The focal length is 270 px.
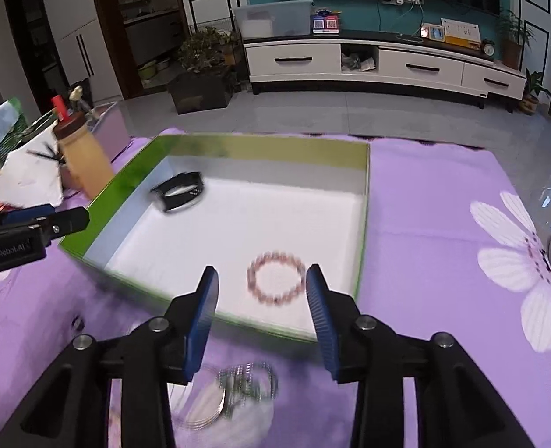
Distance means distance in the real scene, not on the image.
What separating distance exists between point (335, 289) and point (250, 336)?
0.10 m

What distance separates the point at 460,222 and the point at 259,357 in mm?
265

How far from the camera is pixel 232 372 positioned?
0.19 metres

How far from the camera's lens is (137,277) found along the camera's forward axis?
0.27 metres

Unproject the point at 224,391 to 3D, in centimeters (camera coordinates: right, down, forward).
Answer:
(-4.0, 13.6, 18.5)

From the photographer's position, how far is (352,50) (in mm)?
1432

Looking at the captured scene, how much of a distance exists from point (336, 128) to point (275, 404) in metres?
1.32

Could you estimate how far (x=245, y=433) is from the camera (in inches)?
6.30

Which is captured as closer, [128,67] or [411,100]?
[411,100]

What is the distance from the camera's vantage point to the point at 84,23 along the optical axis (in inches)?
60.61

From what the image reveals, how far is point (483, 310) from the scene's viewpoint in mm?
194

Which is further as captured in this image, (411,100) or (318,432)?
(411,100)

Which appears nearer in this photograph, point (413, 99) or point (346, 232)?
point (346, 232)

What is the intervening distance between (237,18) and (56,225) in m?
1.72

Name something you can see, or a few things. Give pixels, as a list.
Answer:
- watch (179, 191)
- bracelet (277, 279)
- bangle (221, 407)

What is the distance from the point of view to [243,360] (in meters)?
0.20

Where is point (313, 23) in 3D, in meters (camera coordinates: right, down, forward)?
(0.254, -1.243, 1.330)

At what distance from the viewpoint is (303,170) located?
31.2 cm
